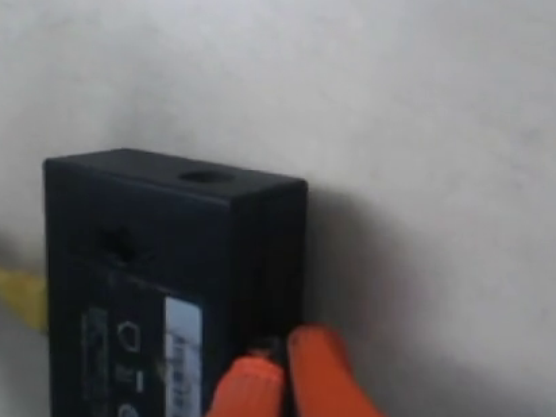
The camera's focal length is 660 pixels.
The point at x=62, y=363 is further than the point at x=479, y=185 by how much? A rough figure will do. About 24 millimetres further away.
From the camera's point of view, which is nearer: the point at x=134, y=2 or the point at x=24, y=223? Pretty sure it's the point at x=134, y=2.
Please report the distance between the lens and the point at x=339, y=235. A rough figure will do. Depth: 118 millimetres.
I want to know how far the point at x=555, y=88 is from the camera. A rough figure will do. It's about 96 millimetres away.
